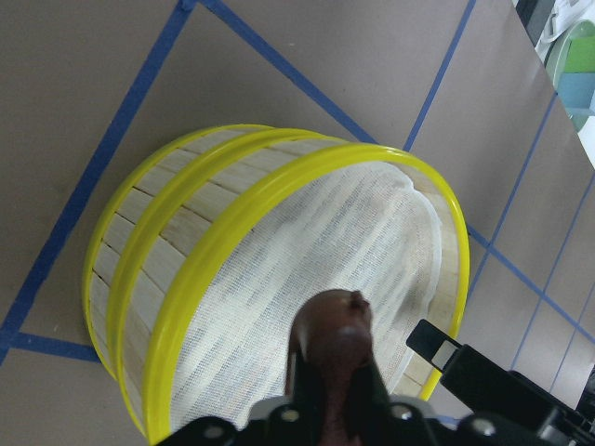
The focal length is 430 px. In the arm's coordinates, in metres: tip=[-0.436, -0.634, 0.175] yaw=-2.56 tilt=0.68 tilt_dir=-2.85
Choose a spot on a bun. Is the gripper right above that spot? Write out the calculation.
Bun: pixel (335, 336)
Where the gripper would land: (225, 299)
Gap right in the picture ≈ -0.011 m, ignoring height (the point only appears right of the landing spot because of the viewpoint)
Gap up in the picture ≈ 0.027 m, ignoring height (the point only appears below the landing spot because of the viewpoint)
Picture right, in the arm's axes = (cos(yaw), sin(yaw)) = (cos(-2.56), sin(-2.56)) = (-0.836, -0.549)
Picture up, in the arm's axes = (-sin(yaw), cos(yaw)) = (0.549, -0.836)
Move = gap right · picture right + gap up · picture up = -0.011 · (-0.836, -0.549) + 0.027 · (0.549, -0.836) = (0.024, -0.017) m
New position = tip + move = (-0.436, -0.634) + (0.024, -0.017) = (-0.412, -0.651) m
Length of the move = √(0.024² + (-0.017)²) = 0.029 m
Lined up (within 0.02 m)? 0.029 ≥ 0.02, so no
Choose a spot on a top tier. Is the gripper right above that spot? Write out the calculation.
Top tier: pixel (232, 213)
Where the gripper would land: (225, 299)
Gap right in the picture ≈ -0.011 m
Gap up in the picture ≈ 0.055 m
Picture right, in the arm's axes = (cos(yaw), sin(yaw)) = (cos(-2.56), sin(-2.56)) = (-0.836, -0.549)
Picture up, in the arm's axes = (-sin(yaw), cos(yaw)) = (0.549, -0.836)
Move = gap right · picture right + gap up · picture up = -0.011 · (-0.836, -0.549) + 0.055 · (0.549, -0.836) = (0.039, -0.040) m
New position = tip + move = (-0.436, -0.634) + (0.039, -0.040) = (-0.397, -0.674) m
Length of the move = √(0.039² + (-0.040)²) = 0.056 m
Lined up (within 0.02 m)? 0.056 ≥ 0.02, so no
